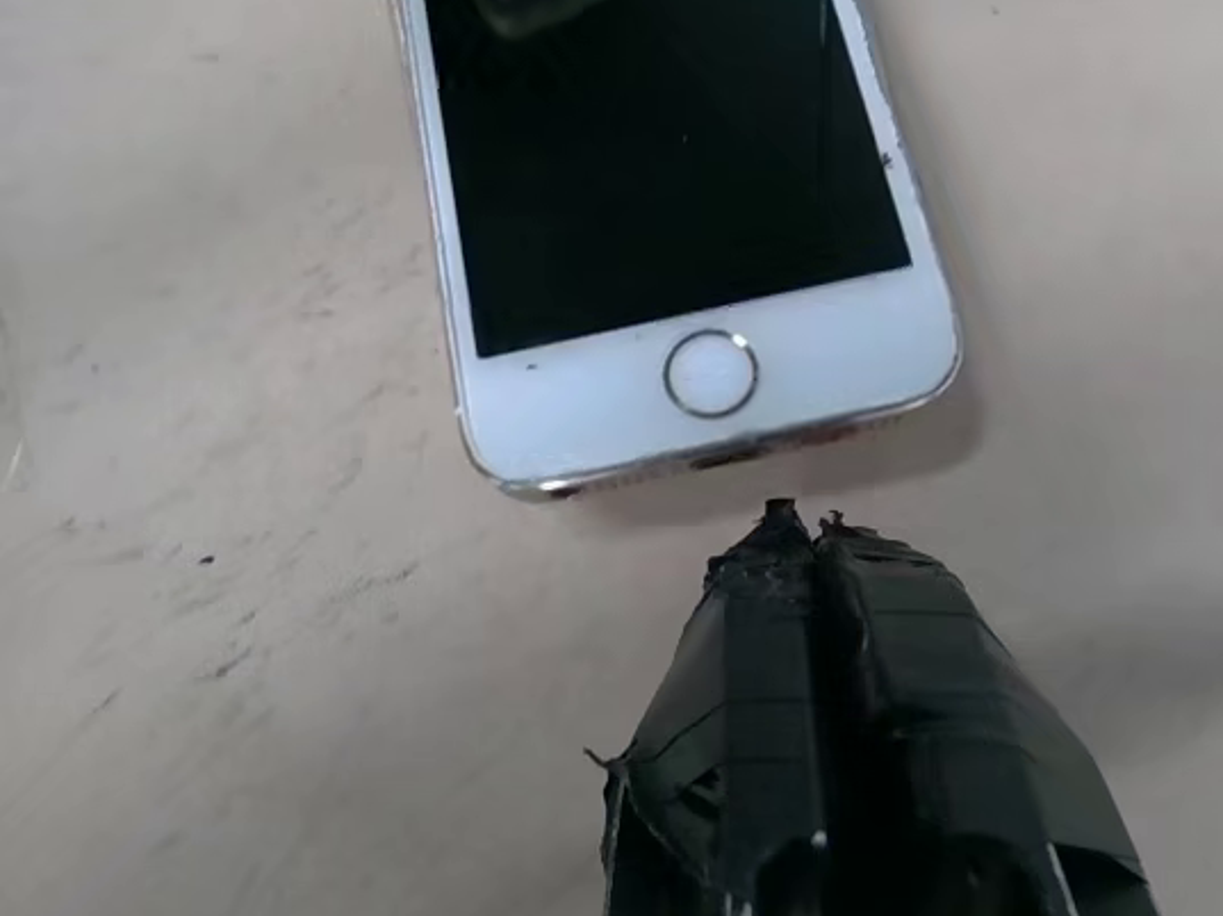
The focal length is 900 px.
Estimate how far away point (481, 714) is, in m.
0.111
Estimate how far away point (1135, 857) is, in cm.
6.0
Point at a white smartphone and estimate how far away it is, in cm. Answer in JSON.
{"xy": [691, 263], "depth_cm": 10.7}
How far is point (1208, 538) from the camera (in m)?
0.112
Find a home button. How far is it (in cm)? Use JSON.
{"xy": [711, 374], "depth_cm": 10.4}
